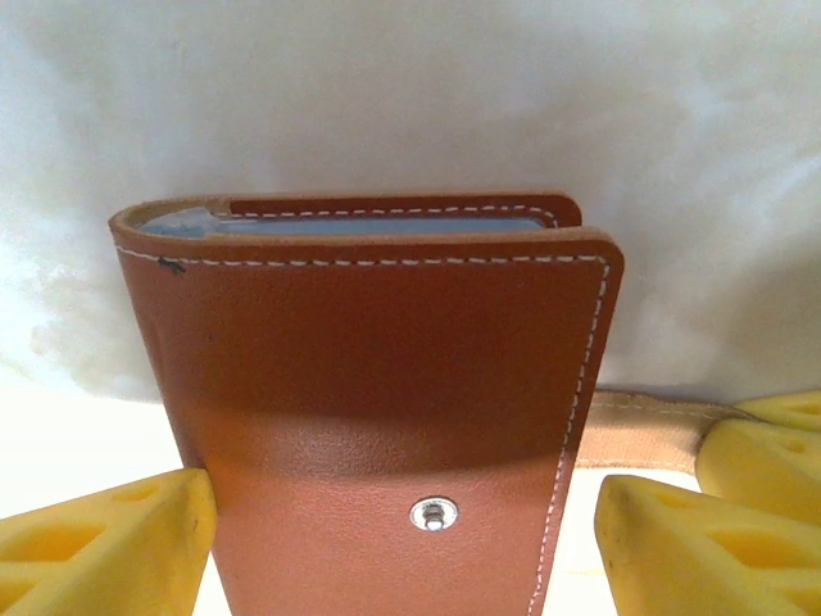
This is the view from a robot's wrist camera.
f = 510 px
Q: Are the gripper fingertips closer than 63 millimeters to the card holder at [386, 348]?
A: yes
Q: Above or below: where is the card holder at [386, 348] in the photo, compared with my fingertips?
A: above
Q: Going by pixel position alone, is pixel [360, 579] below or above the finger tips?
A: below
